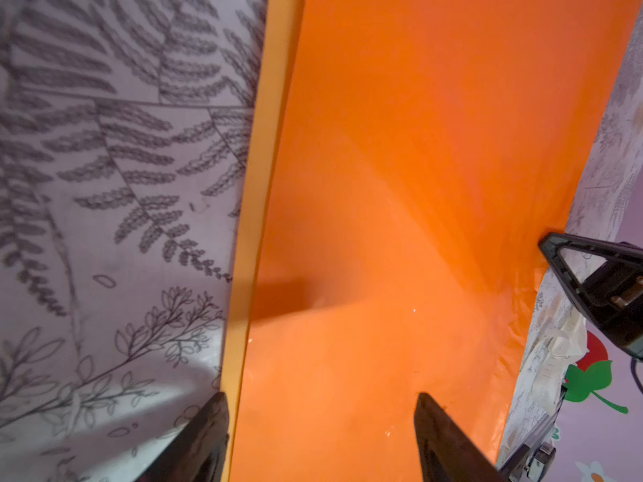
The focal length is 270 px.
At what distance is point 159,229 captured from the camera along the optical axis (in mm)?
75

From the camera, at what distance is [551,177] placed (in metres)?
0.206

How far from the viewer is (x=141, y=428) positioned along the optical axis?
0.276 feet

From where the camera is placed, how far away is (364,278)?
121 mm

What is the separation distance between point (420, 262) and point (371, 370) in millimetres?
60

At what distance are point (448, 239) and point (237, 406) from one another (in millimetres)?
127

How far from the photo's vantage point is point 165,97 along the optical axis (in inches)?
2.74

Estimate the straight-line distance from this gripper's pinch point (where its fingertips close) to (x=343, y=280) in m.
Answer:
0.046

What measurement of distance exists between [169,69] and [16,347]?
0.239ft

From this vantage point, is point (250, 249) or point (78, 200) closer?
point (78, 200)

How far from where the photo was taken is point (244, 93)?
0.261ft

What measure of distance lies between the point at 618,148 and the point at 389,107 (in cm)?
39.5

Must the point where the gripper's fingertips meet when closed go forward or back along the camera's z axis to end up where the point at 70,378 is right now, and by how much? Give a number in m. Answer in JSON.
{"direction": "back", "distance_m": 0.021}

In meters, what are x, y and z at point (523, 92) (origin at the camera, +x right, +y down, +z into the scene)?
(0.111, -0.075, 0.150)

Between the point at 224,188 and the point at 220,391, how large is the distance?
0.068 meters

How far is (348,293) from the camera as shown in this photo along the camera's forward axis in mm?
118

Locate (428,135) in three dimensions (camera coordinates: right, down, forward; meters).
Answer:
(0.046, -0.042, 0.117)

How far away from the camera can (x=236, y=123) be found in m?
0.080

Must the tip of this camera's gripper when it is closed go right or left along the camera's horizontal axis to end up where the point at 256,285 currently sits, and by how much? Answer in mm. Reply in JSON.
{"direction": "left", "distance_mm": 22}

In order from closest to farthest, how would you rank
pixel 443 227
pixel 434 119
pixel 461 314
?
pixel 434 119 → pixel 443 227 → pixel 461 314

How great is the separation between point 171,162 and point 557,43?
0.211 m

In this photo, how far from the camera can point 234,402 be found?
10.0 centimetres

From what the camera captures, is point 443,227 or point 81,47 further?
point 443,227

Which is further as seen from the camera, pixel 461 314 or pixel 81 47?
pixel 461 314

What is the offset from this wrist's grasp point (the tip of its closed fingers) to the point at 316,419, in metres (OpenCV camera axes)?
(-0.002, 0.026, 0.035)

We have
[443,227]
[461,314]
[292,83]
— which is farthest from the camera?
[461,314]

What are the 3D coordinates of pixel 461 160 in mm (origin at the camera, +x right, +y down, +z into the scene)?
(70, -37, 135)
